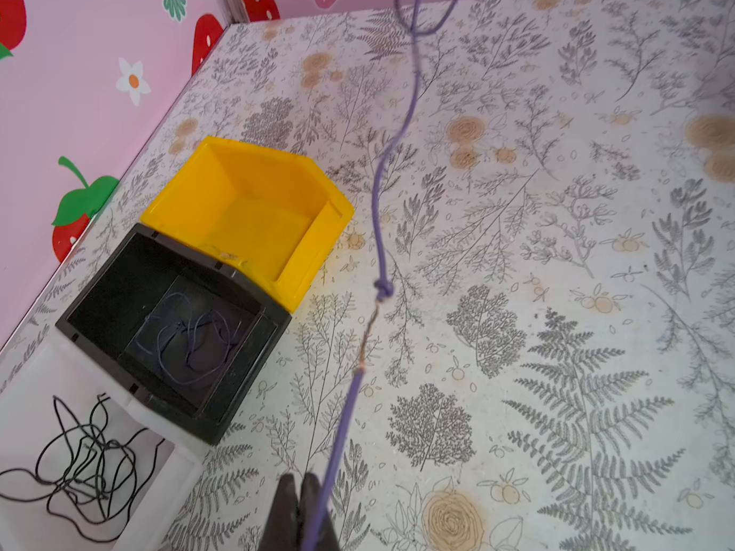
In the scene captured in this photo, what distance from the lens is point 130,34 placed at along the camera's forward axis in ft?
1.622

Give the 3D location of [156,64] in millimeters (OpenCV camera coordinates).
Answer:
(-349, -325, 543)

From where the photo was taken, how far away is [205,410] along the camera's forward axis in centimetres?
26.3

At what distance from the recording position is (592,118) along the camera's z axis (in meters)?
0.394

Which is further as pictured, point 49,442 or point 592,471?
point 49,442

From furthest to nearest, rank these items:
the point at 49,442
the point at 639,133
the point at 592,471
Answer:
the point at 639,133, the point at 49,442, the point at 592,471

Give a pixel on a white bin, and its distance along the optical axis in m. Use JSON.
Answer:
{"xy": [158, 504], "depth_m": 0.238}

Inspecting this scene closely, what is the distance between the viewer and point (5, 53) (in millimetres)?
353

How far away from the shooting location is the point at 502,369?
296mm

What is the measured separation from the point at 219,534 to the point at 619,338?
13.03 inches

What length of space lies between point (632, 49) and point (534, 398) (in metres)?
0.364

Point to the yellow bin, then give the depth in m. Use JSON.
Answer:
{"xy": [202, 189], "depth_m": 0.378}

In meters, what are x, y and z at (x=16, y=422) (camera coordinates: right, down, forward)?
(-0.314, 0.123, 0.268)

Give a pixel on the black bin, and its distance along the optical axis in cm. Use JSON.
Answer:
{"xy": [243, 386], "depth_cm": 28.0}

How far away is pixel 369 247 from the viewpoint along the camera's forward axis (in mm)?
365

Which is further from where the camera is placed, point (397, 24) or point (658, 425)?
point (397, 24)

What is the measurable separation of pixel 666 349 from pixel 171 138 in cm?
60.9

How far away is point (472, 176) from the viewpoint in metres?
0.384

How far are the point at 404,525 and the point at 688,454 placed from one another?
0.594ft

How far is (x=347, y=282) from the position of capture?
1.146 feet

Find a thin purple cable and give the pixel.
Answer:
(382,286)
